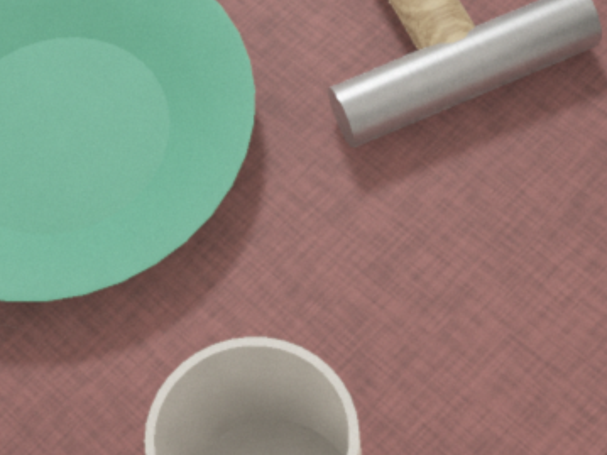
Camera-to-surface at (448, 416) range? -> ~546 millimetres
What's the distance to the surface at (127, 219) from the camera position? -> ~587 millimetres
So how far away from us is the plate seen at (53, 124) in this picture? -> ~615 millimetres
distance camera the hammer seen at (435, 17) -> ~600 millimetres
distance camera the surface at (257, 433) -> ~543 millimetres
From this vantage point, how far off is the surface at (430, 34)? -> ~599 millimetres
